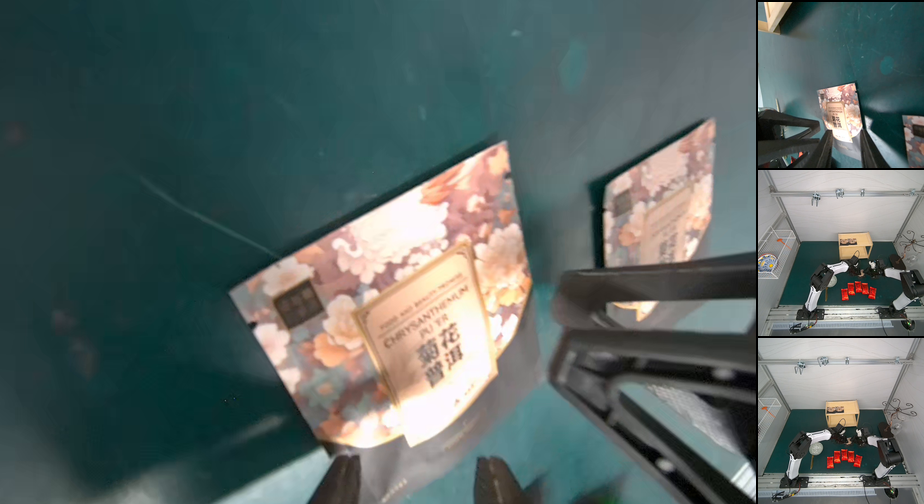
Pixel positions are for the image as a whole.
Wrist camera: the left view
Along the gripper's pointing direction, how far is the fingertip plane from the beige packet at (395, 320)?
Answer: 2.3 cm.
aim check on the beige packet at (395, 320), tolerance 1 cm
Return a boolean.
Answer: False
